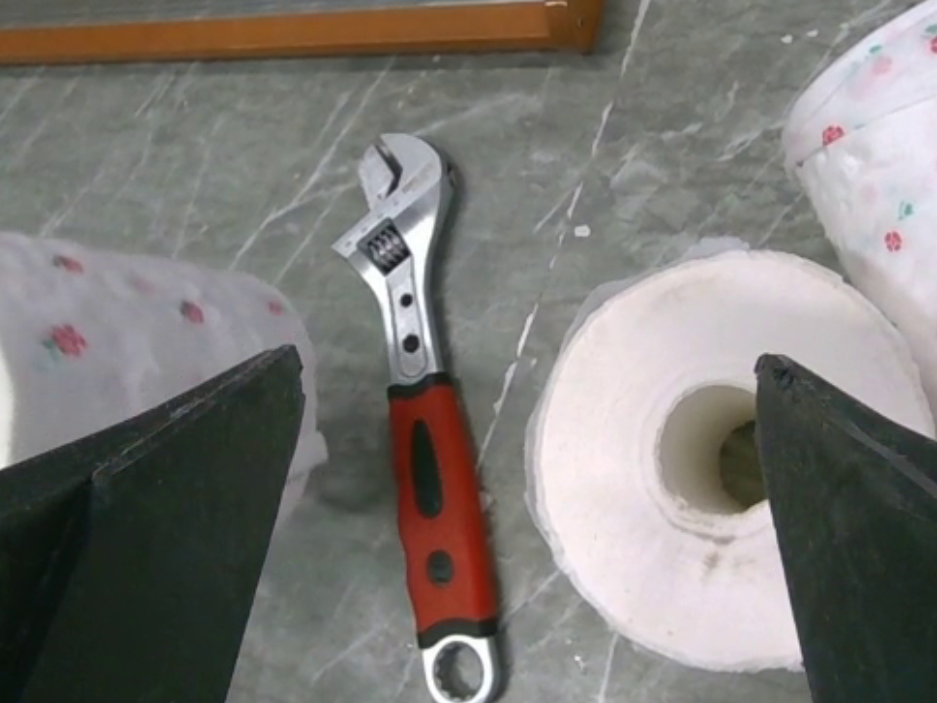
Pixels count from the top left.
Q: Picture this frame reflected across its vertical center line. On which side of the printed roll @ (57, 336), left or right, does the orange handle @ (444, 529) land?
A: Left
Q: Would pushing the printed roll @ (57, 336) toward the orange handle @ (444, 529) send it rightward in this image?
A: Yes
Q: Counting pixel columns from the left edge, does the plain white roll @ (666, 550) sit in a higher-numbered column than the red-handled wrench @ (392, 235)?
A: Yes
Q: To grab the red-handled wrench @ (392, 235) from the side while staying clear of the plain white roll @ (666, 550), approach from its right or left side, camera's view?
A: Left
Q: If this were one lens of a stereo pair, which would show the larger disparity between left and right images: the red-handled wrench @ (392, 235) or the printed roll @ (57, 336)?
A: The printed roll
